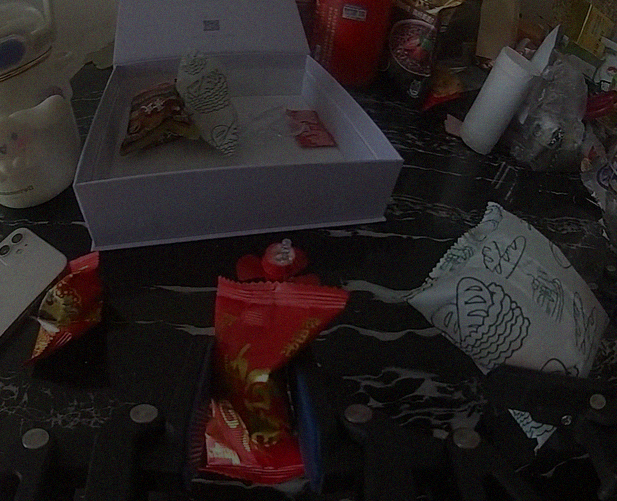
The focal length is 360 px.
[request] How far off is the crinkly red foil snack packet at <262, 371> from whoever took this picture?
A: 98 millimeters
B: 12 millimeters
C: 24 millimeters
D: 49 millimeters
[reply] A
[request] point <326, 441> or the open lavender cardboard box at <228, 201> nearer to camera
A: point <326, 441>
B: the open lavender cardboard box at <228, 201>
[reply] A
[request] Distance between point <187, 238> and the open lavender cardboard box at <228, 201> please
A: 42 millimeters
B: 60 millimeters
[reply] A
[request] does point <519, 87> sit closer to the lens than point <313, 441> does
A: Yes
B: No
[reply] B
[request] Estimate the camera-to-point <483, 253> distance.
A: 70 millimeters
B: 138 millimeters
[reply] B
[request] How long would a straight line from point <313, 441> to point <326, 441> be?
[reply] 3 millimeters
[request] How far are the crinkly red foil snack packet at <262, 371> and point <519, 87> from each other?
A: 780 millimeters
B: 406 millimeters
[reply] B
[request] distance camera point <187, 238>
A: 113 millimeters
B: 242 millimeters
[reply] B
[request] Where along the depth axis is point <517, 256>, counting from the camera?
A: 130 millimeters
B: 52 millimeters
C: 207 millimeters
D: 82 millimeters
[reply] A
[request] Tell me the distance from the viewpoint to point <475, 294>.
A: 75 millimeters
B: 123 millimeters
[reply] B
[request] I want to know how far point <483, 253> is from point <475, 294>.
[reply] 24 millimeters
